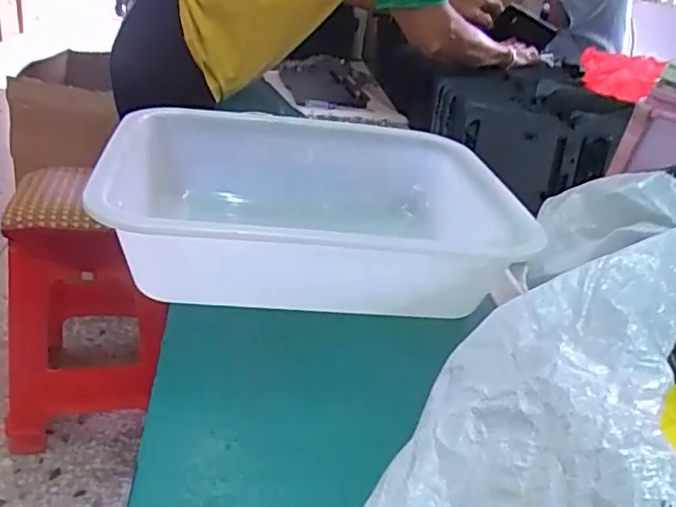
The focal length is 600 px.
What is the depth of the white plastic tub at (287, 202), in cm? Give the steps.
Edge pixels: (82, 202), (546, 236)
Real span ≈ 45.3 cm
Span in pixels = √((546 - 82)² + (236 - 202)²) = 465 px
Depth = focal length × real span / span in pixels = 600 × 45.3 / 465 = 58.5 cm
